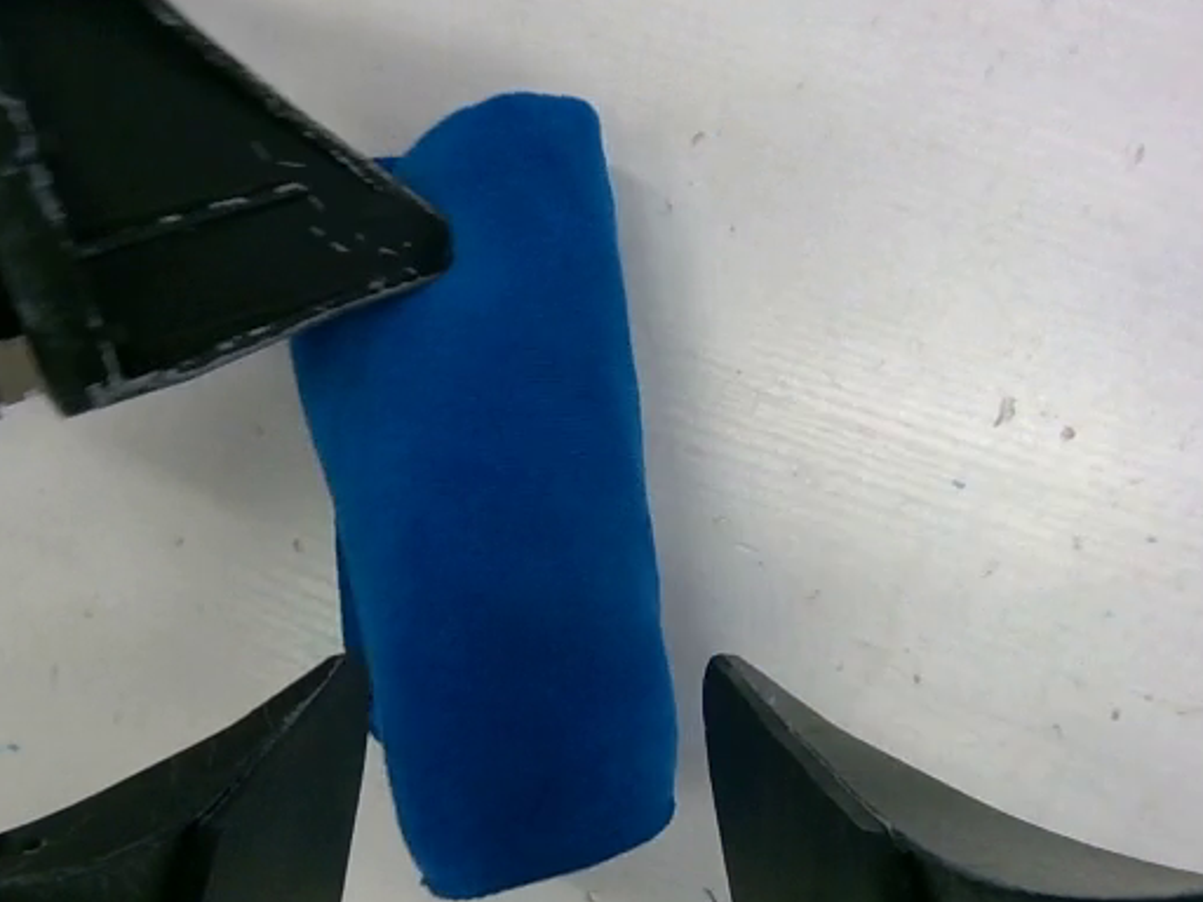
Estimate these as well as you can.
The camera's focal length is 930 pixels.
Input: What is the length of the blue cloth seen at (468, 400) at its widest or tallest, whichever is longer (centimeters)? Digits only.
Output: 15.5
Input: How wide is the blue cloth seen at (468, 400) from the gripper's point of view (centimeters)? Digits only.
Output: 6.5
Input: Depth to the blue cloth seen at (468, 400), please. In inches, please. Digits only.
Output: 7.3
